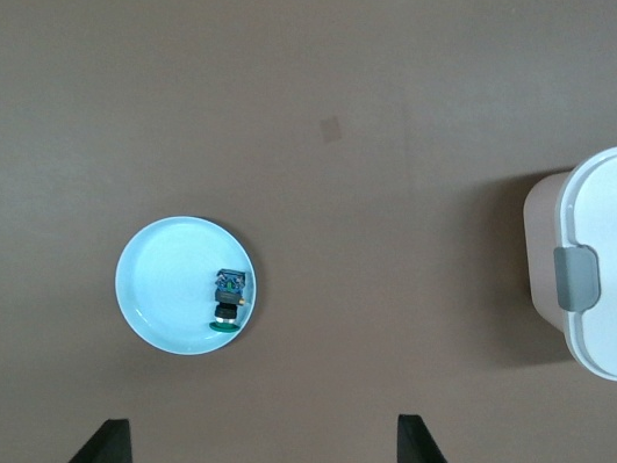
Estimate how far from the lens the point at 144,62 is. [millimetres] 572 millimetres.
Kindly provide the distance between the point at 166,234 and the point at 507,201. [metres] 0.444 metres.
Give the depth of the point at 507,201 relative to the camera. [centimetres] 58.7 centimetres.
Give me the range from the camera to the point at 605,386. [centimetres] 60.8 centimetres.
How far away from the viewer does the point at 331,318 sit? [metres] 0.600 metres.
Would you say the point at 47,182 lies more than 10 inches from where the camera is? Yes.
